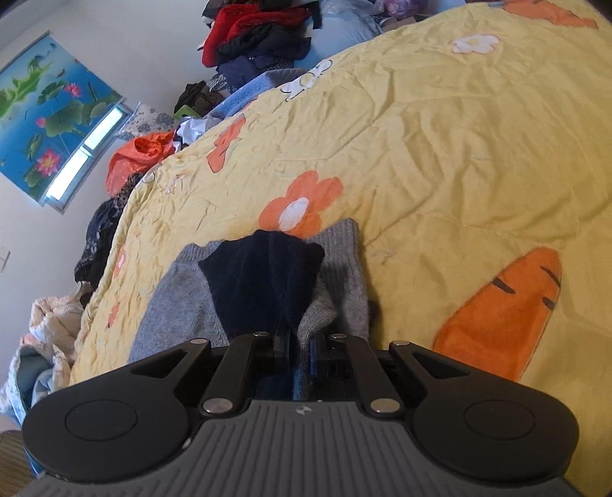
Q1. Tell me the depth offset from pixel [399, 203] to pixel [111, 203]. [centimetres]
A1. about 86.5cm

Q2. What's the camera's distance to pixel [353, 30], in centimetres?
A2. about 116.9cm

Q3. Tell me: pixel [467, 148] or pixel [385, 19], which is nearer the camera?
A3. pixel [467, 148]

Q4. What distance separates pixel [344, 62] from the camera, in centimetres?
A4. about 36.5cm

